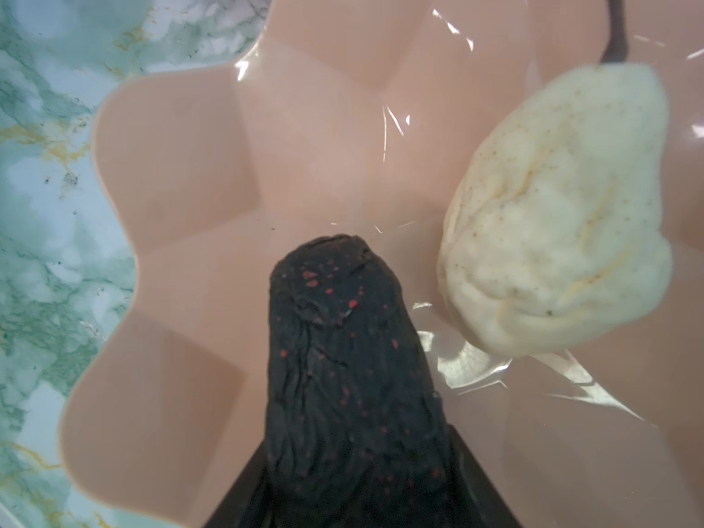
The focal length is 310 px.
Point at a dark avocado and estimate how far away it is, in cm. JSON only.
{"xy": [344, 356], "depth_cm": 7.1}
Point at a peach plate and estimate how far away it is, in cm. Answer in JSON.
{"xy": [186, 191], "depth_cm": 11.0}
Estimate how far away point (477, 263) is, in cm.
8.4
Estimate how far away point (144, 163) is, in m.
0.101
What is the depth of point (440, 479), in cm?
6.5
